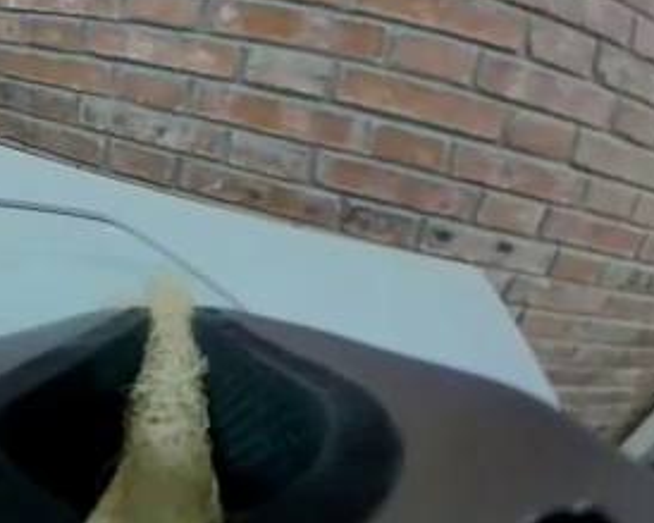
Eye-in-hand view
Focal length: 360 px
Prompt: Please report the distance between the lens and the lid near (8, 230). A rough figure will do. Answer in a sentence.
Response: The estimated depth of the lid near (8, 230) from the camera is 0.25 m.

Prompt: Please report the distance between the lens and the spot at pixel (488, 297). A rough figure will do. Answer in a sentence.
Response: The estimated depth of the spot at pixel (488, 297) from the camera is 0.43 m.

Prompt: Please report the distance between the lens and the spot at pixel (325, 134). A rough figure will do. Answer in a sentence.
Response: The estimated depth of the spot at pixel (325, 134) from the camera is 0.47 m.

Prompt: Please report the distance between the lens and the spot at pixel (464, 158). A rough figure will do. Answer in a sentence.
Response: The estimated depth of the spot at pixel (464, 158) from the camera is 0.51 m.

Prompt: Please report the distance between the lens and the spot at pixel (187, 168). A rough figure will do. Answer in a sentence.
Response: The estimated depth of the spot at pixel (187, 168) from the camera is 0.48 m.

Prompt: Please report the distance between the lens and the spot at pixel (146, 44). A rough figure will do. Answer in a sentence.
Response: The estimated depth of the spot at pixel (146, 44) from the camera is 0.37 m.

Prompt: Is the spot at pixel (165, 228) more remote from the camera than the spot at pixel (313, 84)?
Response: nope

